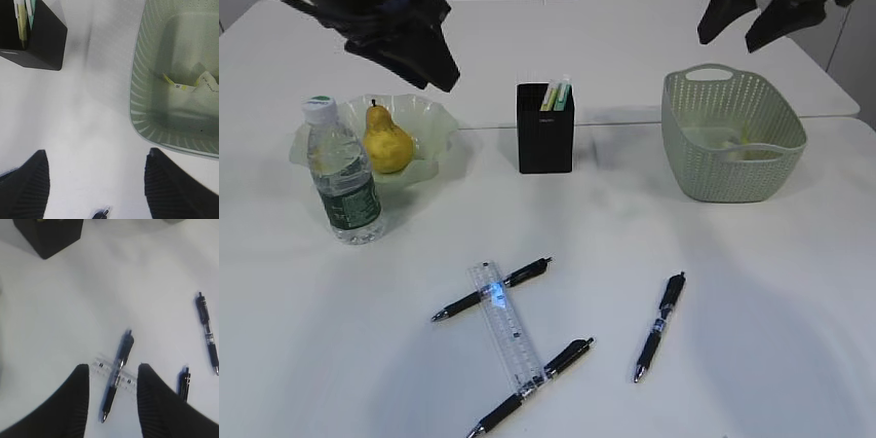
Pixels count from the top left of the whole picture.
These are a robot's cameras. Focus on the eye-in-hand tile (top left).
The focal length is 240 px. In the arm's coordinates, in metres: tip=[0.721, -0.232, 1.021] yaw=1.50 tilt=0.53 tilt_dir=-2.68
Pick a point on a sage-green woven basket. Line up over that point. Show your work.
Sage-green woven basket: pixel (154, 134)
Where the gripper would land: (137, 127)
Offset right in the picture ≈ 0.025 m
Offset up in the picture ≈ -0.005 m
Picture right, in the arm's axes = (cos(yaw), sin(yaw)) = (cos(1.50), sin(1.50)) = (0.071, 0.997)
Picture up, in the arm's axes = (-sin(yaw), cos(yaw)) = (-0.997, 0.071)
Move = offset right * picture right + offset up * picture up = 0.025 * (0.071, 0.997) + (-0.005) * (-0.997, 0.071) = (0.007, 0.025) m
Target = tip + move = (0.721, -0.232) + (0.007, 0.025) = (0.728, -0.207) m
Length of the move = sqrt(0.007^2 + 0.025^2) = 0.026 m
Already lined up (within 0.02 m)? 0.026 >= 0.02, so no
